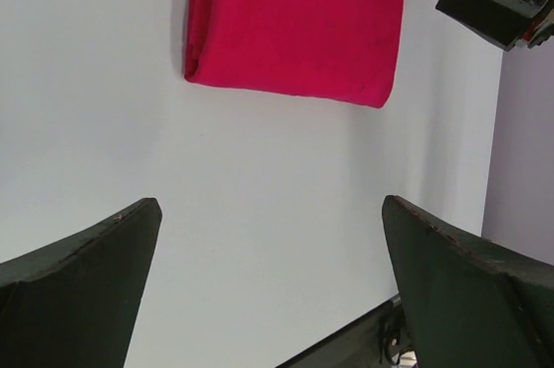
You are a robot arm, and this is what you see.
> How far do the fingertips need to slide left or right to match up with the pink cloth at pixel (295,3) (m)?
0.020 metres to the right
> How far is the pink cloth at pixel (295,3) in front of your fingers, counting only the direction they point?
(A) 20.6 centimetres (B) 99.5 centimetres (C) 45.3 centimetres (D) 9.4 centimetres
A
